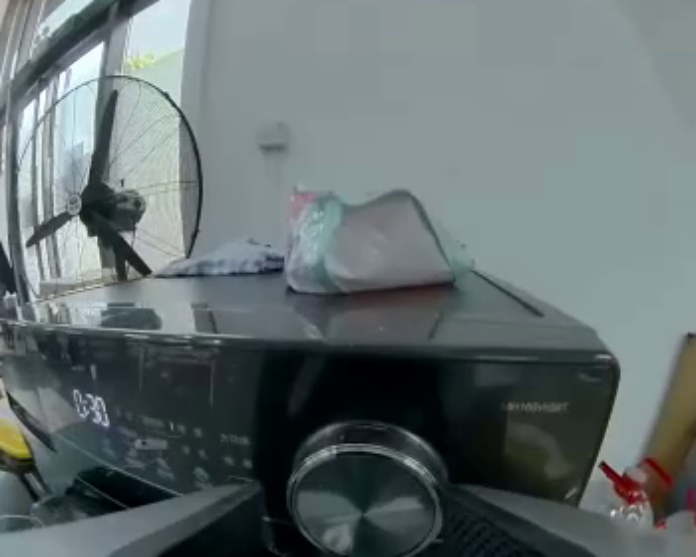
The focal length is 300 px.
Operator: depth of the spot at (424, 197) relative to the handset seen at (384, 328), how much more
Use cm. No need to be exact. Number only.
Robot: not in frame
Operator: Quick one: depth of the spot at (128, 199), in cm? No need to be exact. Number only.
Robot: 87
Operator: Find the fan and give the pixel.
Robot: (120, 203)
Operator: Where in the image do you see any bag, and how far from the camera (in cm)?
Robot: (366, 241), 20 cm
